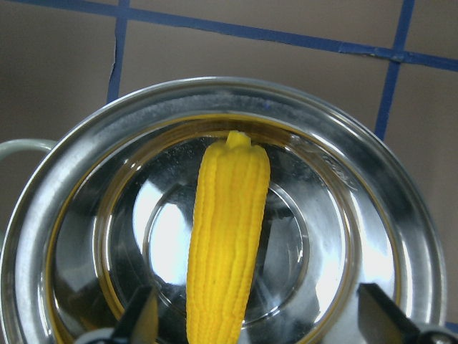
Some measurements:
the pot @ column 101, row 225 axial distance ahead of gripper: 8.1 cm
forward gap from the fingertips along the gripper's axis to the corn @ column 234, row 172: 5.3 cm
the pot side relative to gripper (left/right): left
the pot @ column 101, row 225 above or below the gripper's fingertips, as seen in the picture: above
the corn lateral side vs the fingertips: left
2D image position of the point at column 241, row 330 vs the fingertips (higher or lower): lower
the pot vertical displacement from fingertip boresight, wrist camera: up: 1.1 cm
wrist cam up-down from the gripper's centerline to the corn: up: 5.3 cm
